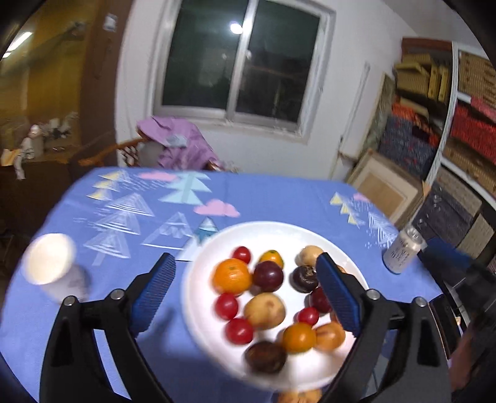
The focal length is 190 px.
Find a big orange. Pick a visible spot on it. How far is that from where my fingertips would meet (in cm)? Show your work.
Where the fingertips would meet: pixel (244, 254), depth ~ 13.1 cm
Big orange: pixel (232, 276), depth ~ 20.2 cm
Ahead = object depth - fingertip depth = 20.2 - 13.1 = 7.1 cm
Right of the fingertips ~ -1.4 cm
Down from the fingertips ~ 4.6 cm
Total distance = sqrt(ahead**2 + right**2 + down**2) = sqrt(7.1**2 + (-1.4)**2 + 4.6**2) = 8.6 cm
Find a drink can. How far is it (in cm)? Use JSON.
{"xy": [401, 253], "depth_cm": 27.4}
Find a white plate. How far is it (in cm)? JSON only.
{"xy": [273, 231], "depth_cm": 30.7}
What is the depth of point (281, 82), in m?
1.150
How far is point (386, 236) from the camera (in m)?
0.393
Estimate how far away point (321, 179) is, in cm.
148.9
